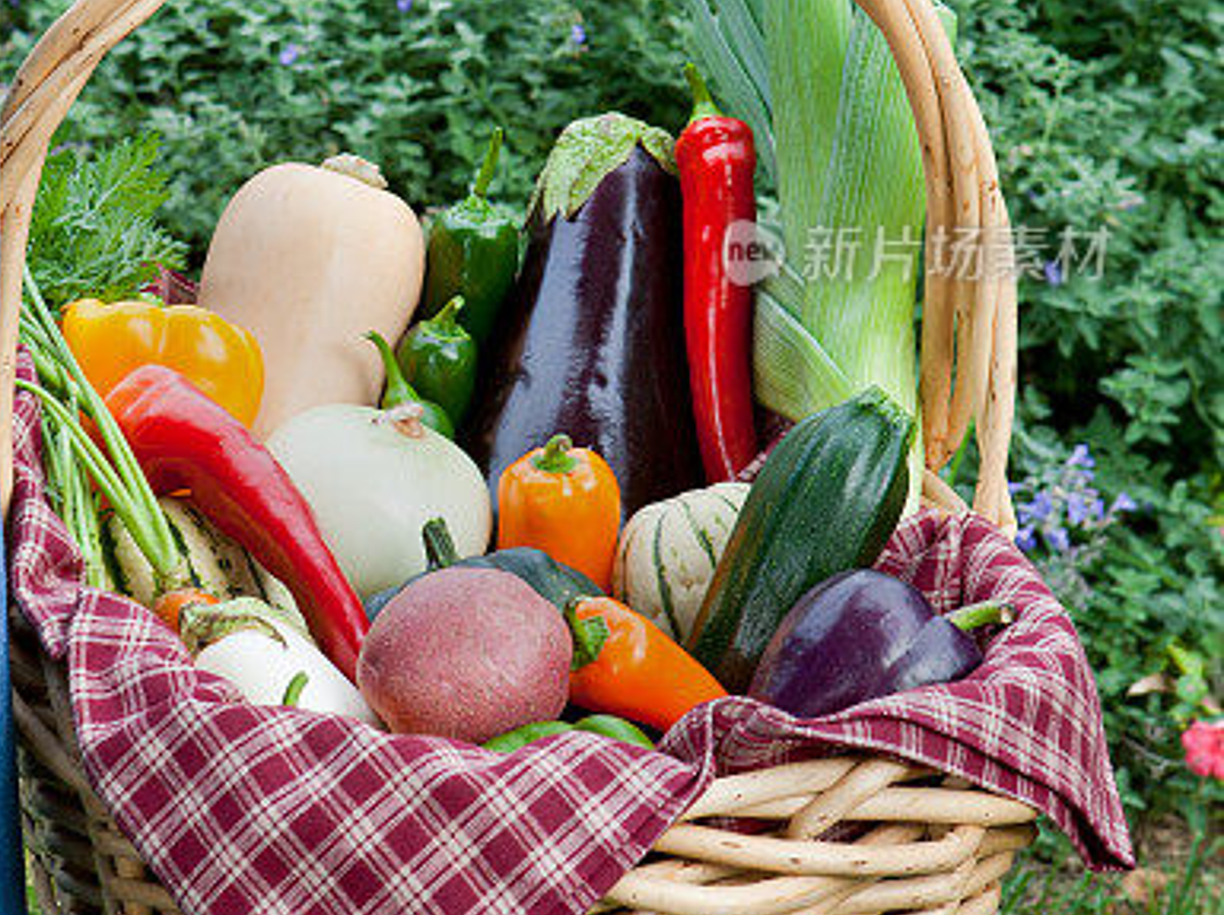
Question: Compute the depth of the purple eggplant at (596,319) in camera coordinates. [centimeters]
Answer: ~125 cm

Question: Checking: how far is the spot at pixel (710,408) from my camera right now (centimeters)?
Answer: ~125 cm

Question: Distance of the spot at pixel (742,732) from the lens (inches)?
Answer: ~39 in

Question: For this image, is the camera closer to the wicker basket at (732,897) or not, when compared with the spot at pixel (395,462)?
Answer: yes

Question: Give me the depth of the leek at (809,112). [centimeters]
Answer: ~124 cm

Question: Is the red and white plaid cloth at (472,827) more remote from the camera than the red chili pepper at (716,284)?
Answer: no

